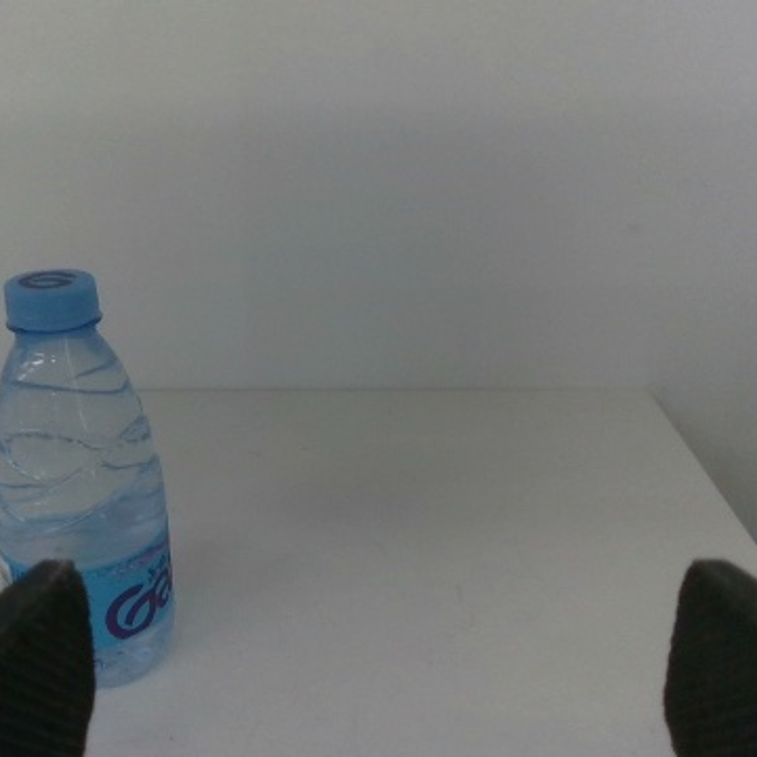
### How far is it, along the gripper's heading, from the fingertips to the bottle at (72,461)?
209 millimetres.

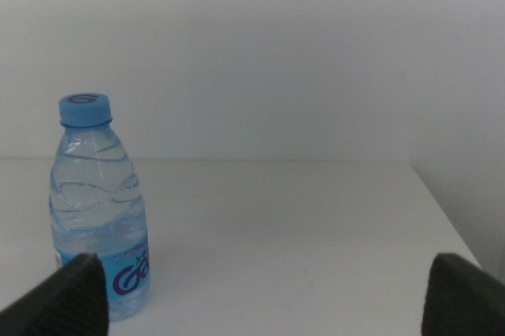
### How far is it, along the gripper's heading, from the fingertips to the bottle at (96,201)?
211 millimetres.

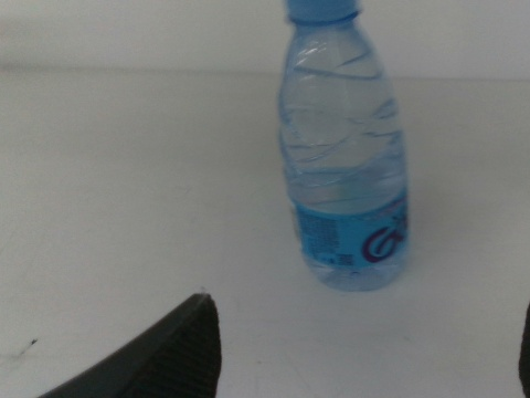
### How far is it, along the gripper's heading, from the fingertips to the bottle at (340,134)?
126 millimetres.

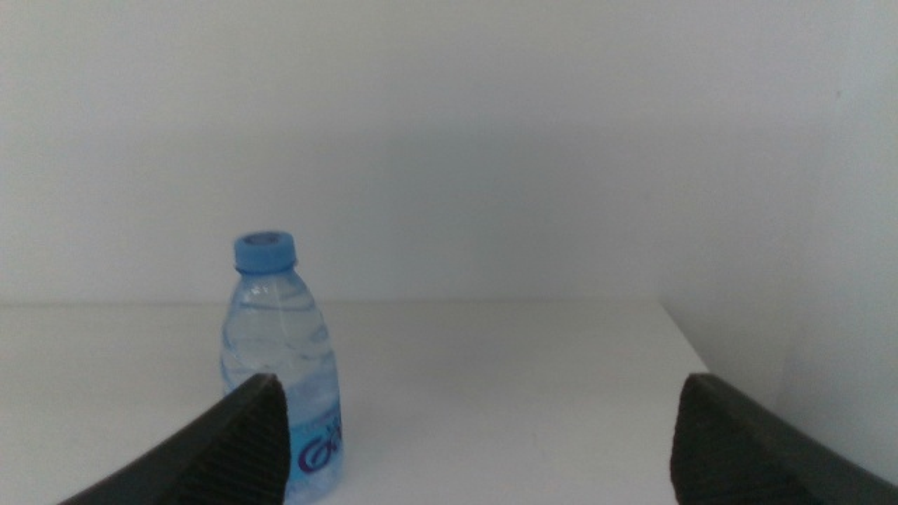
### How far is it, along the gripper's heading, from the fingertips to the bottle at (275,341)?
206 millimetres.

